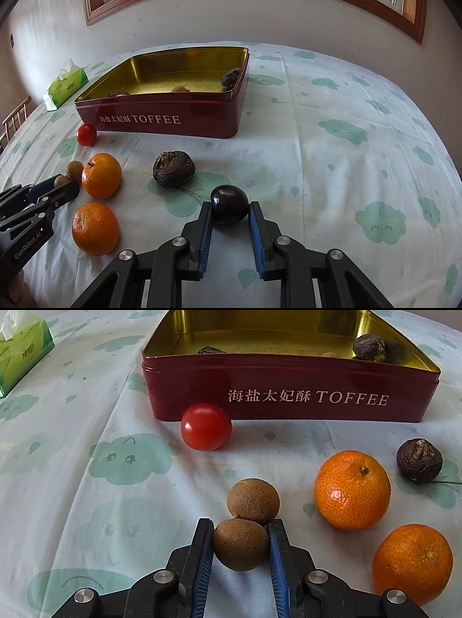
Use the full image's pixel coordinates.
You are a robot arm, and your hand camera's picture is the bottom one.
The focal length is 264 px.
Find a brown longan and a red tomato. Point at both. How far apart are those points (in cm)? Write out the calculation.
Brown longan: pixel (240, 543), depth ≈ 10.5 cm
Red tomato: pixel (206, 427), depth ≈ 15.2 cm
Difference across the image ≈ 5.7 cm
Depth difference = 15.2 - 10.5 = 4.7 cm
Straight-line distance = √(difference across the image² + depth difference²) = √(5.7² + 4.7²) = 7.4 cm
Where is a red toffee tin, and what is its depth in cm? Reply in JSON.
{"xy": [281, 390], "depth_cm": 17.2}
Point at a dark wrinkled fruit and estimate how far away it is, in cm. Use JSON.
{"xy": [418, 459], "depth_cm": 14.3}
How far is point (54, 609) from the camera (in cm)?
9.4
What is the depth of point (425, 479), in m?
0.143
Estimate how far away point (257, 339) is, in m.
0.289
